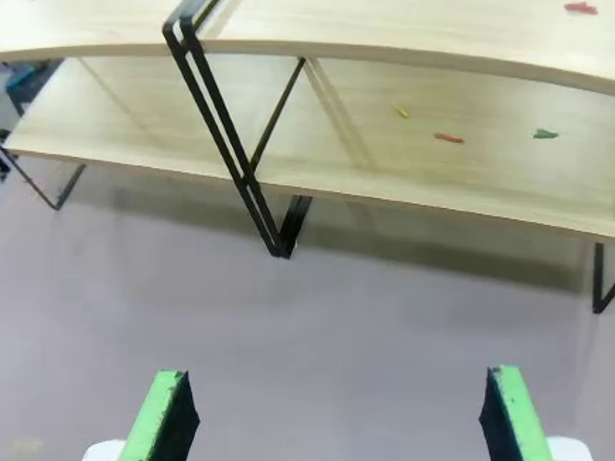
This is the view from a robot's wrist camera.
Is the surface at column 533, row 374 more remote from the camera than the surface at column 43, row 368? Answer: Nope
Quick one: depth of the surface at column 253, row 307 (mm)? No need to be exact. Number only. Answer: 626
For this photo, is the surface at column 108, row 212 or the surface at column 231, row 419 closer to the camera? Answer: surface at column 231, row 419
